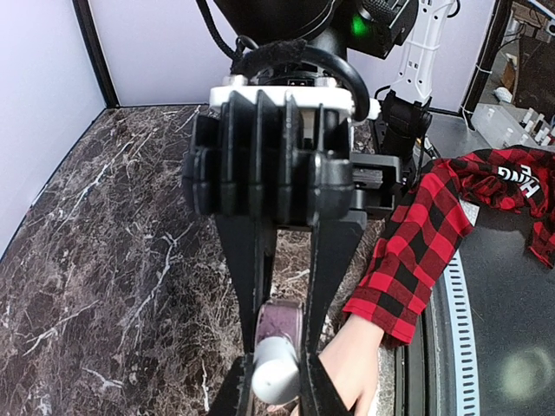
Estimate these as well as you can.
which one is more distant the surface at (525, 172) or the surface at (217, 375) the surface at (525, 172)
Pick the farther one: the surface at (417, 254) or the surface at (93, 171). the surface at (93, 171)
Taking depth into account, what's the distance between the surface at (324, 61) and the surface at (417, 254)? ~394 mm
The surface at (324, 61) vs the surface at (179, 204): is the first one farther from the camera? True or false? false
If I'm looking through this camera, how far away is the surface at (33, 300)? ~373 mm
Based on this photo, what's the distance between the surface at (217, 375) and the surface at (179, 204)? ~289 mm
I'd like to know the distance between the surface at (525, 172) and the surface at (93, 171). ~912 mm
